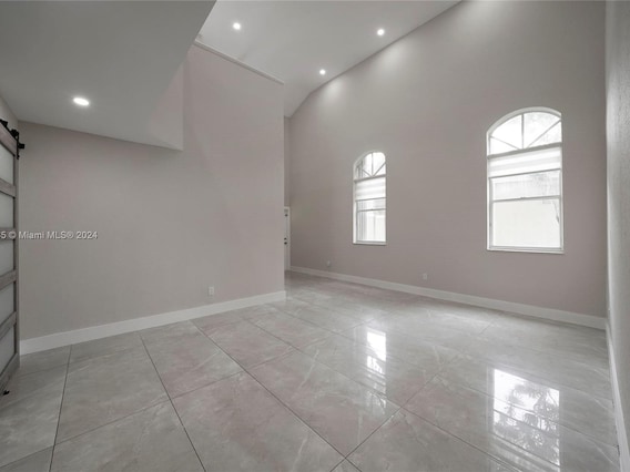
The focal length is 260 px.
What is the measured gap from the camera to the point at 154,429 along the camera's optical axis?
1.69 meters

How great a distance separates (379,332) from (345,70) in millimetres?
6714

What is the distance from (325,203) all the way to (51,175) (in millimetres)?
5698

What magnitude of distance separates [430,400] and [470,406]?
272 millimetres

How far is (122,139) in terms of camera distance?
3316 millimetres

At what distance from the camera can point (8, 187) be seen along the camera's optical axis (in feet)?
7.69

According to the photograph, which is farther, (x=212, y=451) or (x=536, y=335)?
(x=536, y=335)

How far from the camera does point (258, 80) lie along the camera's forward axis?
458 cm

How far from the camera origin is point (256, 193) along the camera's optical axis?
15.1ft

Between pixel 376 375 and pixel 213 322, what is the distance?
2.39 meters

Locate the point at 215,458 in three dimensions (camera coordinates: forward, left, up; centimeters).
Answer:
(148, 57, -127)

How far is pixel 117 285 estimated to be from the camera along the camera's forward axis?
130 inches

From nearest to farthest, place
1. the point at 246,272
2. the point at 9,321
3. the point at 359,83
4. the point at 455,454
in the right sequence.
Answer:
the point at 455,454 → the point at 9,321 → the point at 246,272 → the point at 359,83

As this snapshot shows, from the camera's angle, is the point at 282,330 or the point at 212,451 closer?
the point at 212,451

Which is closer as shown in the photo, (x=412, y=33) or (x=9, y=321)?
(x=9, y=321)

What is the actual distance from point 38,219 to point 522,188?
669 centimetres

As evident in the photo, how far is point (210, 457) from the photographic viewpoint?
1480mm

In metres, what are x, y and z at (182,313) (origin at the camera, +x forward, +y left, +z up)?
(3.75, 1.94, -1.12)

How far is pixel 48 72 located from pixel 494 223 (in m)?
5.90

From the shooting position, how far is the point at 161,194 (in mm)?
3614

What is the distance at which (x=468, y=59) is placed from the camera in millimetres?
4767

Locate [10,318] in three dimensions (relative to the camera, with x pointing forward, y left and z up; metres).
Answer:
(2.35, 2.82, -0.76)

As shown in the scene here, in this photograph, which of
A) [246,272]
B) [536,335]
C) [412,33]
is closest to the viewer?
[536,335]
